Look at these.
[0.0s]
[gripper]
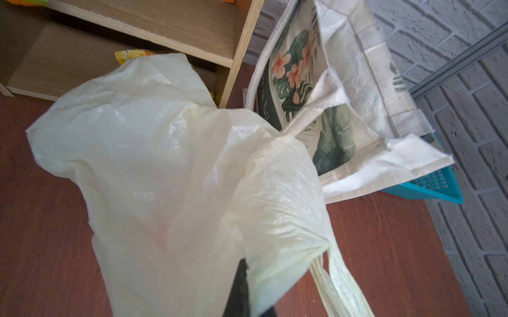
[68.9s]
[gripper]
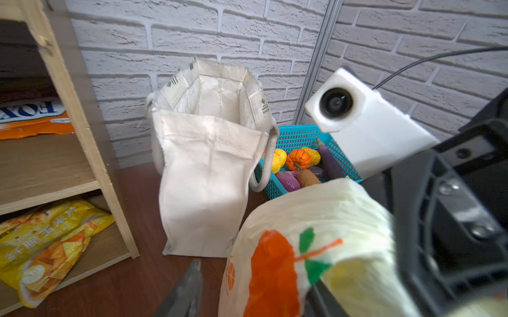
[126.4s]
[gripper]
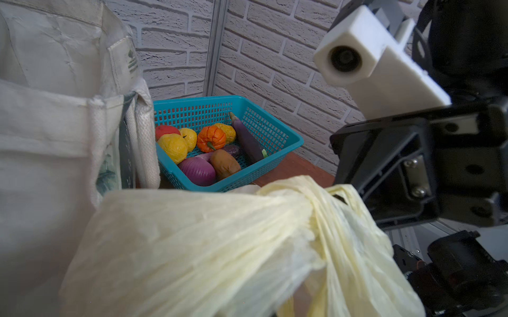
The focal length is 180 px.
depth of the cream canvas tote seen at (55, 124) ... 3.7 inches
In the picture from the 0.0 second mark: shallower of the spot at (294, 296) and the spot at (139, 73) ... The spot at (139, 73)
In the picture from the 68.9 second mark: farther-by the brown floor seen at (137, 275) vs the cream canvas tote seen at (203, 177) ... 2.1 inches
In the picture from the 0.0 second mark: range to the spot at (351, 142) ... 6.7 inches
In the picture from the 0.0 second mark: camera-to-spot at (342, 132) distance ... 6.9 inches
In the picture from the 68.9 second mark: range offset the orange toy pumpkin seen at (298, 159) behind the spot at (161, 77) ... 3.7 inches
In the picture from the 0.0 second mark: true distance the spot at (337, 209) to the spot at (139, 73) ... 18.0 inches
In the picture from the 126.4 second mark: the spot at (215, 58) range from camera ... 26.7 inches
